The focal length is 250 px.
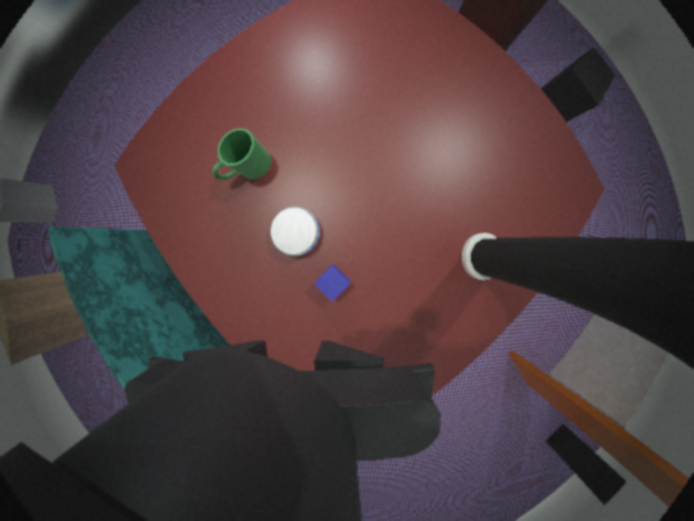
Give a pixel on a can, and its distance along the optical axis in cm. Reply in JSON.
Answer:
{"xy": [294, 231], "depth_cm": 42.1}

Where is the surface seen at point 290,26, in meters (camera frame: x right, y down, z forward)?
(-0.139, -0.577, 0.423)

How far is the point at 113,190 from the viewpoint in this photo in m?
1.39

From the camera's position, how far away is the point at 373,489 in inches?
60.22

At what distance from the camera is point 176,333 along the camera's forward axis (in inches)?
25.16

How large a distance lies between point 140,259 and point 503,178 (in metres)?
1.10

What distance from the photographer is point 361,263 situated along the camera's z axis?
45.9cm

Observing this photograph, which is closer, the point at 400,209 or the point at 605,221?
the point at 400,209

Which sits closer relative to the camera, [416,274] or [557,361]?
[416,274]

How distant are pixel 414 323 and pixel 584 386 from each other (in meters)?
1.85

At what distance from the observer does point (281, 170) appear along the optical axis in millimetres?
449

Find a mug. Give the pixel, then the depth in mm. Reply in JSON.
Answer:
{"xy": [237, 151], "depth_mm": 413}

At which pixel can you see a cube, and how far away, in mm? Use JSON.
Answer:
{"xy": [332, 282], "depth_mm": 418}

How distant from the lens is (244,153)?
44.0 centimetres

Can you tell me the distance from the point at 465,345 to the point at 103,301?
89.6 centimetres

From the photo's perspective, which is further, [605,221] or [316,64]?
[605,221]

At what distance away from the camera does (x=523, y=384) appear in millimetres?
1452

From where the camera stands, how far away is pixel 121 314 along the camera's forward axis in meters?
0.48

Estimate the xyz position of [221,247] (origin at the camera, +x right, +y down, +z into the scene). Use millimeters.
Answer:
(-249, -26, 460)

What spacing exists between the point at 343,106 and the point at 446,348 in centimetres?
52.9
